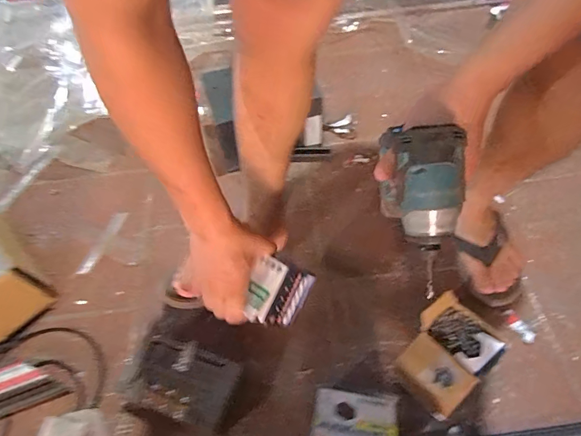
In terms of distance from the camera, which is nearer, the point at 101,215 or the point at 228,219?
the point at 228,219

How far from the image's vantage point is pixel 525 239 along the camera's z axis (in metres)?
0.810

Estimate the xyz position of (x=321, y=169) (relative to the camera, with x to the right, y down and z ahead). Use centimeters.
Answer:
(7.8, -12.0, 96.8)

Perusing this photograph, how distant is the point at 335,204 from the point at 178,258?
0.390 meters

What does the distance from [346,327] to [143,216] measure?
559 mm

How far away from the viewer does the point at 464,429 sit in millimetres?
596

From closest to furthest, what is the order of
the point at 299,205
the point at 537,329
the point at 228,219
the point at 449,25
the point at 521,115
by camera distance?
the point at 228,219, the point at 521,115, the point at 537,329, the point at 299,205, the point at 449,25

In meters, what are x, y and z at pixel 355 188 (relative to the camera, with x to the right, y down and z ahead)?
(0.158, -0.067, 0.922)

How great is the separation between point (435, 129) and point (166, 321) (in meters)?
0.638

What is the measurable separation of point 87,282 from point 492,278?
861mm

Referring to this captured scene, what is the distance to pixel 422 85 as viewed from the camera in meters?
1.215

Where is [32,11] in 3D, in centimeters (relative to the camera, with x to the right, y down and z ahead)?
(-91.6, -72.1, 137.0)

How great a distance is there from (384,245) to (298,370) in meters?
0.332

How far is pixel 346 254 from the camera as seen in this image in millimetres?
837

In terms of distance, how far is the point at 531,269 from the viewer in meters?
0.779

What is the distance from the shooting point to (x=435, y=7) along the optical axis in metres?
1.348

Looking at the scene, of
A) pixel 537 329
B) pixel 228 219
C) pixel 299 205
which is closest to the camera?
pixel 228 219

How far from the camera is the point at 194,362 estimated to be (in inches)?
24.67

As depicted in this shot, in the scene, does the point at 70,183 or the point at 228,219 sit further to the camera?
the point at 70,183

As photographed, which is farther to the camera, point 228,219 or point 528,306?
point 528,306

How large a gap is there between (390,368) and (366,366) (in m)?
0.045

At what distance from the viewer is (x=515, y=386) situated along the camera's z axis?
66.4 centimetres

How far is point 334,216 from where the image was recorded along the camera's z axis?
0.881 metres
